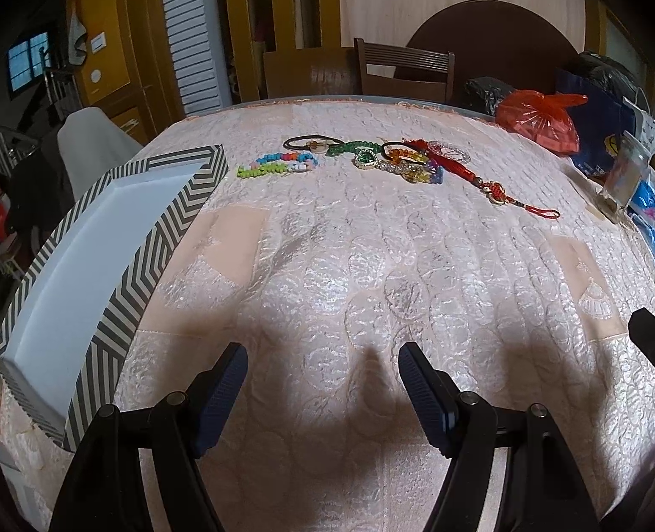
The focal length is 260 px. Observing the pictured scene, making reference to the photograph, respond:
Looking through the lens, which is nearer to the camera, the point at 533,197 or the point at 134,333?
the point at 134,333

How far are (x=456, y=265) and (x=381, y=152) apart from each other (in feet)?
0.640

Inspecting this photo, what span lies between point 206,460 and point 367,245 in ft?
0.598

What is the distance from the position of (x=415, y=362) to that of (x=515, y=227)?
0.719 ft

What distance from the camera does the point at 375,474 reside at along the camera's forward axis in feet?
0.321

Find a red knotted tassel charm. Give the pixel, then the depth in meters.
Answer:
(484, 180), 0.276 meters

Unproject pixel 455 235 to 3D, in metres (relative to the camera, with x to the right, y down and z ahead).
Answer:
(0.112, -0.028, 0.207)

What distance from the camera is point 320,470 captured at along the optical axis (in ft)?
0.330

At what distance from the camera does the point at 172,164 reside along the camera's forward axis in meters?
0.279

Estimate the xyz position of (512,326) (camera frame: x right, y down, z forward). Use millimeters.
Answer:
(132, 41, 148)

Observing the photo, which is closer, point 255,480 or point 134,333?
point 255,480

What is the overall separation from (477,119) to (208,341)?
2.164 feet

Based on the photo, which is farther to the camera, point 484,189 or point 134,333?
point 484,189

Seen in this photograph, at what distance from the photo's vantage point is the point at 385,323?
0.156 m

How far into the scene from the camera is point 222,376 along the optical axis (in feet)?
0.272

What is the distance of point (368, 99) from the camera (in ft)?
1.736

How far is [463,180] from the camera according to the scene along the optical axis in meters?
0.272

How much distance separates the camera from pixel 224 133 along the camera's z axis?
1.281ft
